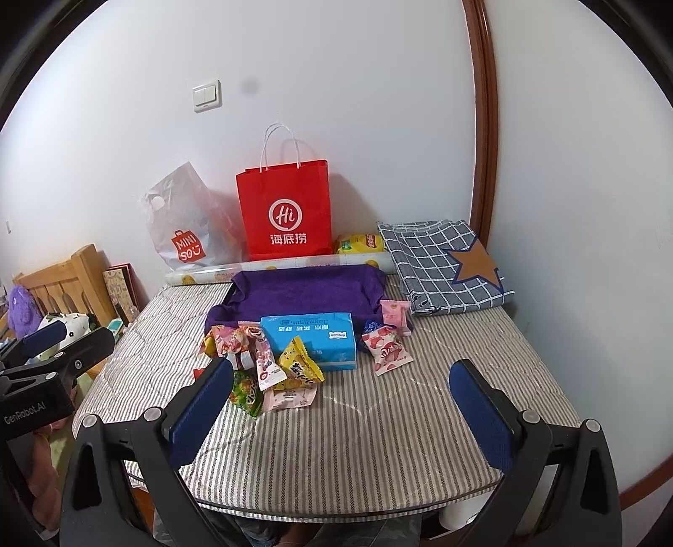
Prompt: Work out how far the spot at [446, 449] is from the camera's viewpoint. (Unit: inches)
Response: 10.5 in

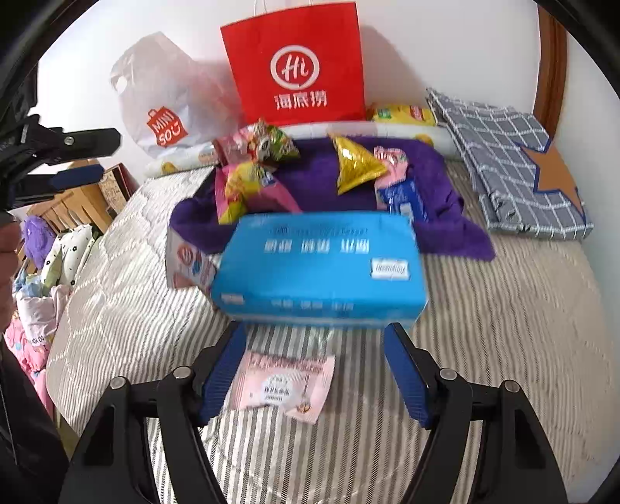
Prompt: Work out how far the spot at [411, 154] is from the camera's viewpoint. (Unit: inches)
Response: 12.5 in

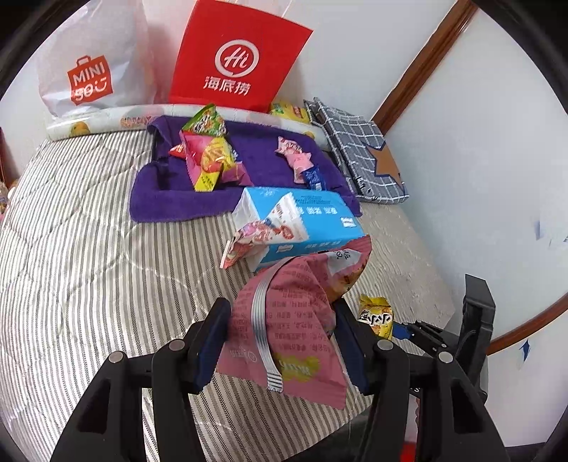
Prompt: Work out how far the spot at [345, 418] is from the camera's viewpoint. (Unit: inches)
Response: 7.5 in

